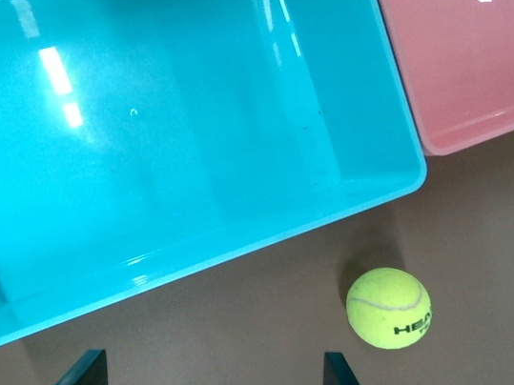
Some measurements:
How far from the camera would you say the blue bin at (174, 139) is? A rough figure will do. 30 centimeters
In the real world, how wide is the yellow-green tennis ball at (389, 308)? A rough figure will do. 7 centimeters
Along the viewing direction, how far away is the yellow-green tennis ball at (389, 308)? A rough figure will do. 28 centimeters
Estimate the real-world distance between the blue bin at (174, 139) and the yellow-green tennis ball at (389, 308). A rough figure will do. 22 centimeters
